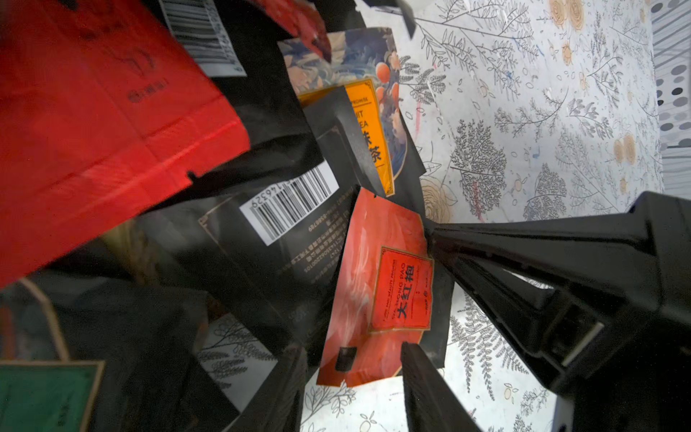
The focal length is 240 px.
Seen from the gripper's frame, the fingertips reach the orange-red sachet by moving one centimetre to the right, one centimetre up and two centimetres forward.
